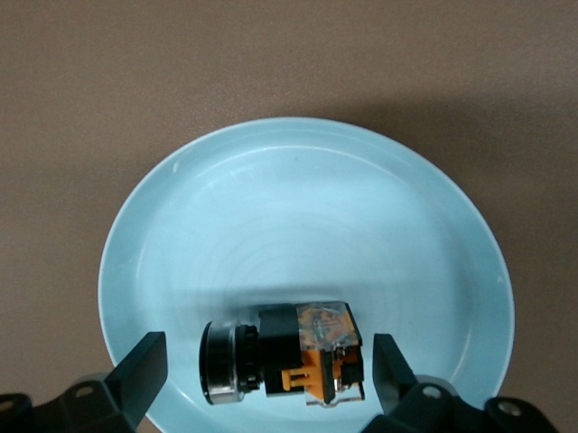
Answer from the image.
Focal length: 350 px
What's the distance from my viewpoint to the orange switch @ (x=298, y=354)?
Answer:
13.9 cm
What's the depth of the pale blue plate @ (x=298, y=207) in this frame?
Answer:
15.7 cm
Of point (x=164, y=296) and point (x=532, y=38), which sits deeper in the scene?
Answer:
Point (x=164, y=296)
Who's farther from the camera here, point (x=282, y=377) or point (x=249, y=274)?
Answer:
Point (x=249, y=274)
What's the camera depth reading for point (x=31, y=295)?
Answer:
19.4 cm
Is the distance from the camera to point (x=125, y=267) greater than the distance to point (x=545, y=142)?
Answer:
Yep
